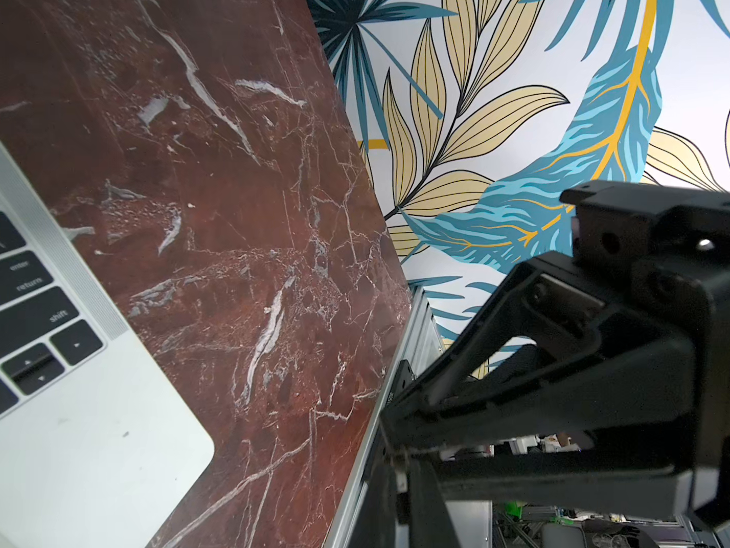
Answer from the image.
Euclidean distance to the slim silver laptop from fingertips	17.4 centimeters
